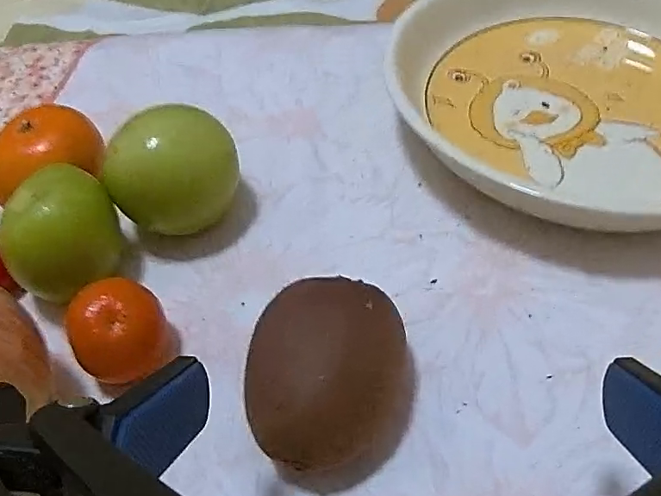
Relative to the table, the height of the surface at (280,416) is 27 millimetres.
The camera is 198 millimetres above the table.
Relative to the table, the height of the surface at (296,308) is 33 millimetres.
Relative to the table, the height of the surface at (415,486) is 0 millimetres.
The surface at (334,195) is 0 millimetres above the table.
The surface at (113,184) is 36 millimetres above the table.
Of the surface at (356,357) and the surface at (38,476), the surface at (38,476) is higher.
